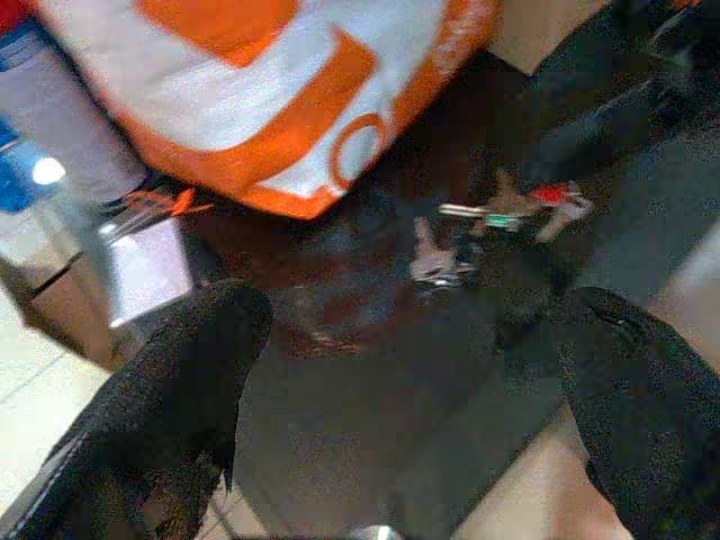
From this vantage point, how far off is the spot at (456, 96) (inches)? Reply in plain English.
The distance between the lens and the spot at (456, 96) is 14.9 inches.
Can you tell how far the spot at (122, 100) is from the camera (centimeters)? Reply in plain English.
Measured from the camera, the spot at (122, 100) is 25.6 centimeters away.
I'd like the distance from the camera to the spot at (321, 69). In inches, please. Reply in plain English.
From the lens, the spot at (321, 69) is about 10.2 inches away.
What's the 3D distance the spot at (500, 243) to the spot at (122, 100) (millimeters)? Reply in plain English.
Measured in 3D, the distance from the spot at (500, 243) to the spot at (122, 100) is 243 millimeters.
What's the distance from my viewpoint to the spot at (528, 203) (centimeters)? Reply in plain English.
Seen from the camera, the spot at (528, 203) lies at a depth of 31.3 centimeters.
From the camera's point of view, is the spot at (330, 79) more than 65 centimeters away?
No
